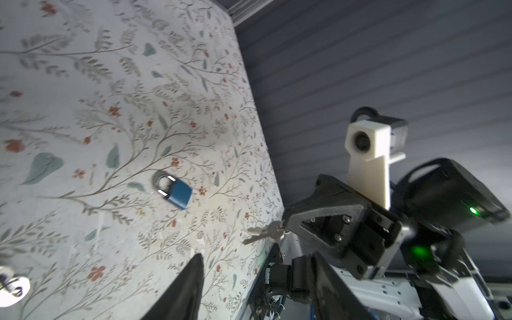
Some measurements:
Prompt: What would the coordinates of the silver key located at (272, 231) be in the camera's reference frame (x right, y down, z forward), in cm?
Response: (1.7, 6.6, 17.9)

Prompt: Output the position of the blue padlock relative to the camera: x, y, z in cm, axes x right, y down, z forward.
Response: (-12.4, 4.9, 28.1)

